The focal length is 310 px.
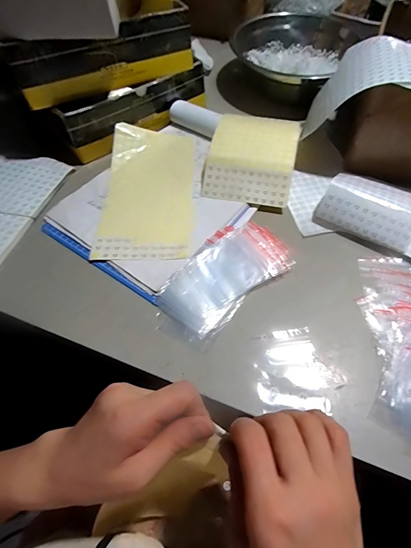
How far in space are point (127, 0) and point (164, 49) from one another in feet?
0.495

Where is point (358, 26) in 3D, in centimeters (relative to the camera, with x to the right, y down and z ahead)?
(29.8, -47.3, 59.9)

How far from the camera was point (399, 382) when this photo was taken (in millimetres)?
290

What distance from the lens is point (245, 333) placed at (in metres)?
0.339

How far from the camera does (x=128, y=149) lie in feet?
1.650

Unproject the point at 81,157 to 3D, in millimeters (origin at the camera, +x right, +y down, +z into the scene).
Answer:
(-185, -175, 509)

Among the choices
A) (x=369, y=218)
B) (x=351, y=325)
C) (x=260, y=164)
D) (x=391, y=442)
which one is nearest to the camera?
(x=391, y=442)

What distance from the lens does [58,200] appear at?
0.464 metres

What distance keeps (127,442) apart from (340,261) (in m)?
0.316

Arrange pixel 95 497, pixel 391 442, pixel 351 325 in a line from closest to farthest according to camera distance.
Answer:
pixel 95 497, pixel 391 442, pixel 351 325

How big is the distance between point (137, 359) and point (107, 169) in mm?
296

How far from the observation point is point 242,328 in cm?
34.2

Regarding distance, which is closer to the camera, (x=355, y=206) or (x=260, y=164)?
(x=355, y=206)

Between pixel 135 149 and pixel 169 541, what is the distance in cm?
53.6

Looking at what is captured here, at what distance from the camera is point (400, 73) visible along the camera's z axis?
0.373 metres

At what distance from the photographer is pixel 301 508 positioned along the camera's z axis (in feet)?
0.527

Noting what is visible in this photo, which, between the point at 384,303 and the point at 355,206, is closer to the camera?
the point at 384,303

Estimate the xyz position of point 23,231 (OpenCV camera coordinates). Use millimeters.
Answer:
(-234, -52, 436)

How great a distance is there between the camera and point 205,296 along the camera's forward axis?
1.186 feet

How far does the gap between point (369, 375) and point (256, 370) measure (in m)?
0.119

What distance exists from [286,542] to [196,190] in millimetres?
411

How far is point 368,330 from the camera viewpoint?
329mm

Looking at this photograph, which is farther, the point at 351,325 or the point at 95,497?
the point at 351,325
